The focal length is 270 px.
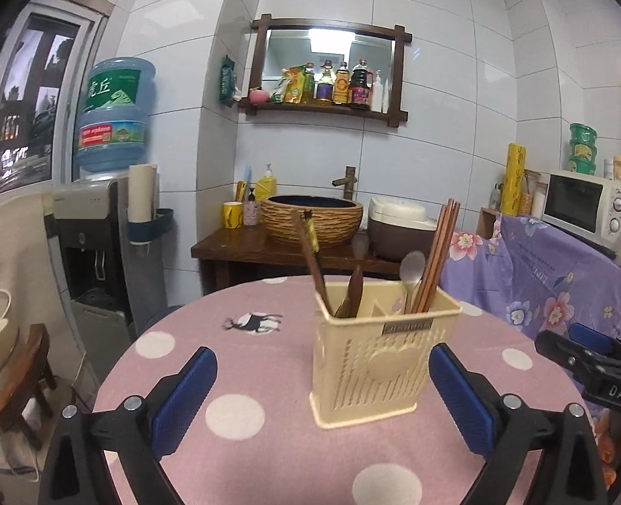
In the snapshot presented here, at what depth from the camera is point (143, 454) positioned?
4.2 cm

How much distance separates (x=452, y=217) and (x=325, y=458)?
30.7cm

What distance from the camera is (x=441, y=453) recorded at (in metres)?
0.205

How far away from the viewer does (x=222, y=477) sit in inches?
6.93

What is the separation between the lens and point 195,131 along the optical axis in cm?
77.7

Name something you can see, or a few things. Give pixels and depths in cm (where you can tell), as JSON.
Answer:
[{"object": "pale spoon", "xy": [411, 269], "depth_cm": 27.5}, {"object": "water dispenser", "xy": [106, 224]}, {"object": "round pink polka-dot table", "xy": [279, 457], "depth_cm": 21.0}, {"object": "woven basin", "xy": [313, 219]}, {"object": "microwave", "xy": [590, 206]}, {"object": "cream plastic utensil holder", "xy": [378, 353], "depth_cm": 22.0}]

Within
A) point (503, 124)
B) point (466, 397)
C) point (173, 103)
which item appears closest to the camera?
point (466, 397)

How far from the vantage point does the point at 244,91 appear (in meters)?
1.068

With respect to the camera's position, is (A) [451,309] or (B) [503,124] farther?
(B) [503,124]

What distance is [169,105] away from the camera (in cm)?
74.3

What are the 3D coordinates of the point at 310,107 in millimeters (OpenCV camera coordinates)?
(-8, -634, 1031)

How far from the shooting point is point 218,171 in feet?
3.346

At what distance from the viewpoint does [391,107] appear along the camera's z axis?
105.0cm

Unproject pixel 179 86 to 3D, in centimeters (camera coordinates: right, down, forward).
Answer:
(-46.6, -59.5, 72.0)

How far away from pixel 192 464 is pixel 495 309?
928 mm

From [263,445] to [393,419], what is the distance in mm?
156

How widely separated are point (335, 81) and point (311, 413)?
1.190 m

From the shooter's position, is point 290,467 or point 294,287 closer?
point 290,467
